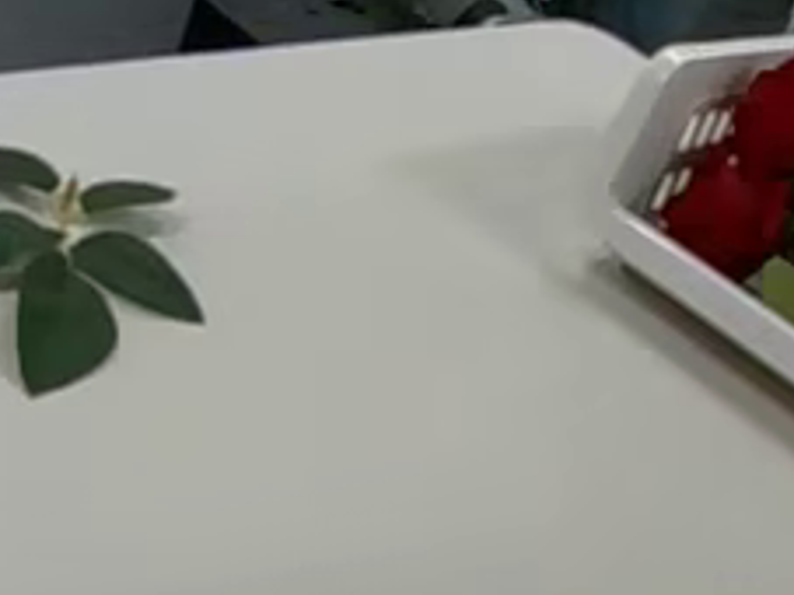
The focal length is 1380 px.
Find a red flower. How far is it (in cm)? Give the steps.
Pixel: (725, 218)
Opposite edges: (692, 180), (774, 247)
Apparent size = sqrt((774 - 692)^2 + (247 - 180)^2) = 106 px
Actual size ≈ 6.1 cm
Depth = focal length * actual size / apparent size = 1380 * 6.1 / 106 = 79.4 cm
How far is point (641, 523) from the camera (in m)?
0.59
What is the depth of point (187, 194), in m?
0.63
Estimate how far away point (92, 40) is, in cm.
253.3
